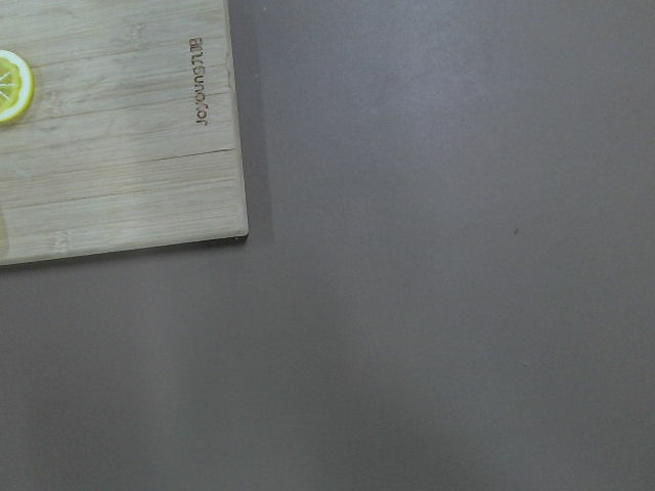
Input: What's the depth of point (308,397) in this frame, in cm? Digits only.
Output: 35.2
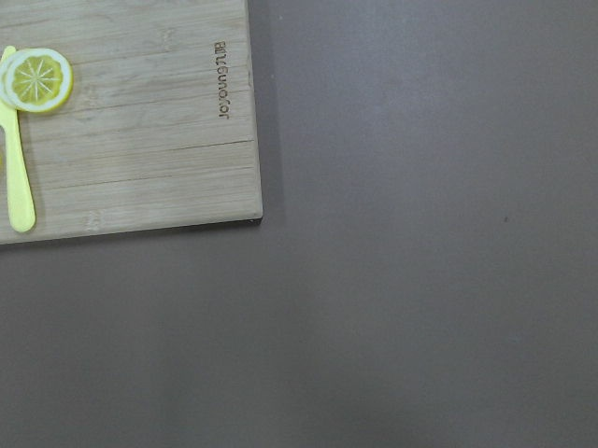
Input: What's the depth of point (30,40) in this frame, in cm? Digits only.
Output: 39.5
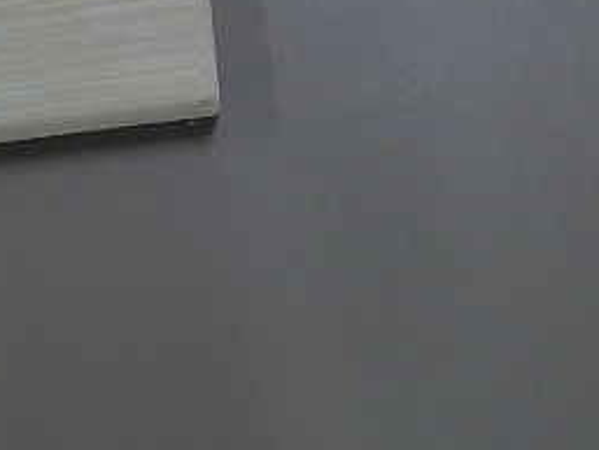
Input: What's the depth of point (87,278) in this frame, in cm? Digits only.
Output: 37.1
